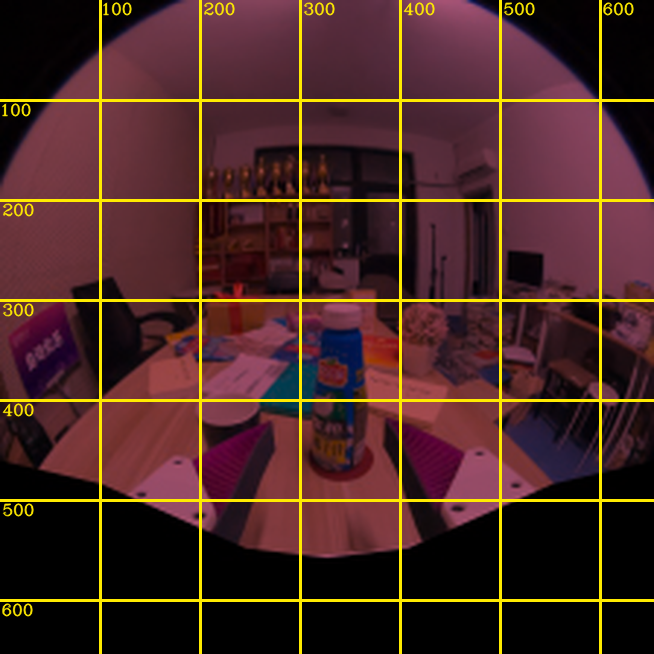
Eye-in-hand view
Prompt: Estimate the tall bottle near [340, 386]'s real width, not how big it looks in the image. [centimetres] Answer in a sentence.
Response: Width-wise, the tall bottle near [340, 386] comes in at 5.1 cm.

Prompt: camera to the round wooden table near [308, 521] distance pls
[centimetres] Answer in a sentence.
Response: In this image, the depth of the round wooden table near [308, 521] is roughly 22.0 cm.

